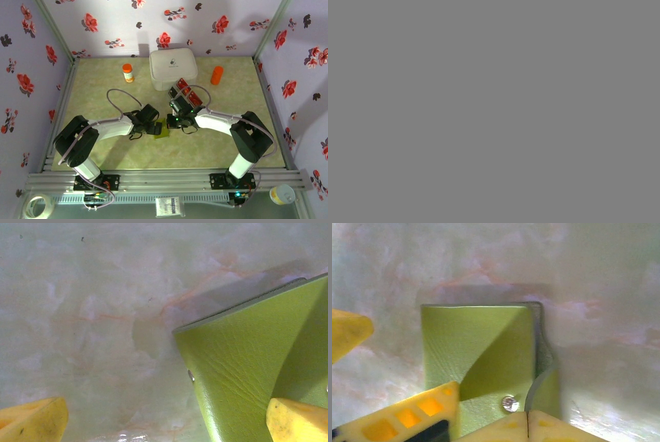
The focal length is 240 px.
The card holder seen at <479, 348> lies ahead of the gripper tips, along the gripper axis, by 4.3 cm.
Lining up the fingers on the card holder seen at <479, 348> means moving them 2.6 cm to the left and 0.9 cm up.
